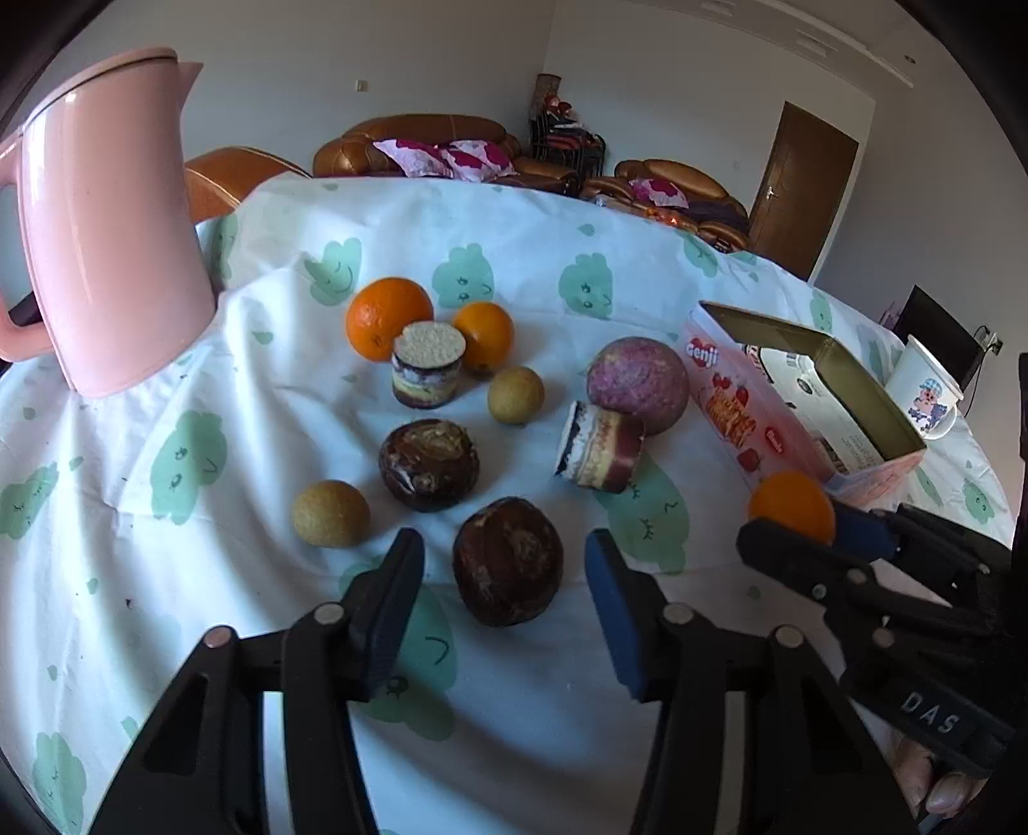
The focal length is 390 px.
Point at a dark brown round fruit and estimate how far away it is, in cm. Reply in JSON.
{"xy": [508, 572], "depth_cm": 10.9}
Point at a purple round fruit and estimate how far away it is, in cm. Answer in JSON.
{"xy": [637, 383], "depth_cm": 16.4}
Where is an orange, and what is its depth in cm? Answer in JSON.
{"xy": [789, 500], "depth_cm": 11.1}
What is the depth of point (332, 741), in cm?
4.2
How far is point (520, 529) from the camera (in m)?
0.119
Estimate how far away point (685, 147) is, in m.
2.912
